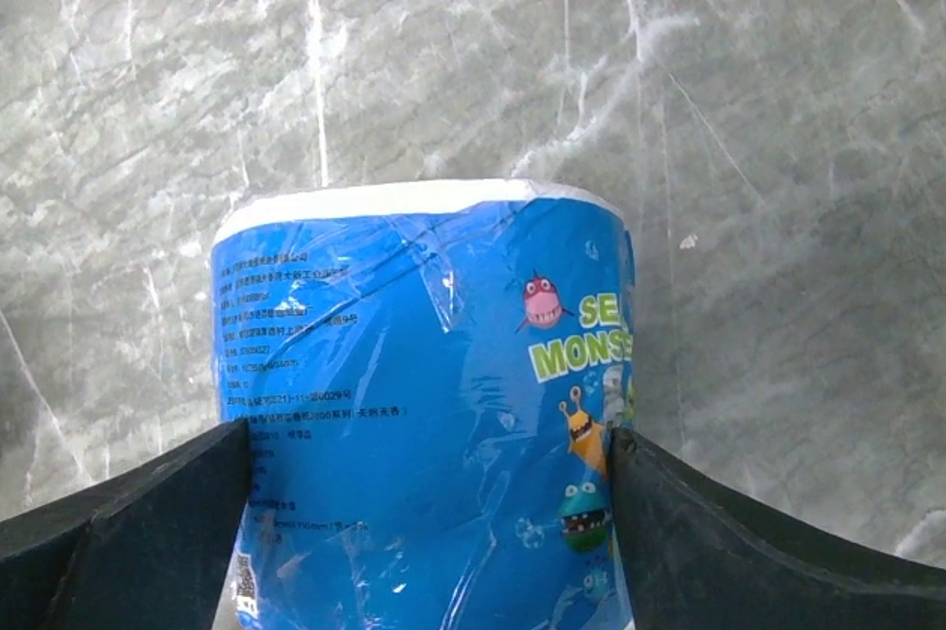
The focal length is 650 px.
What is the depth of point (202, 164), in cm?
25.3
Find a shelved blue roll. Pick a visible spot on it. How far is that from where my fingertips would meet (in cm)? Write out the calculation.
Where the fingertips would meet: at (425, 440), depth: about 14.9 cm
Shelved blue roll: at (423, 342), depth: about 13.1 cm
Forward = object depth - fingertip depth = 13.1 - 14.9 = -1.8 cm
Right of the fingertips: about 0.0 cm
Down from the fingertips: about -2.2 cm
Straight-line distance = sqrt(forward^2 + right^2 + down^2) = sqrt((-1.8)^2 + 0.0^2 + (-2.2)^2) = 2.8 cm
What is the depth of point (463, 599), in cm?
13.0
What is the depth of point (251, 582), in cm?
14.3
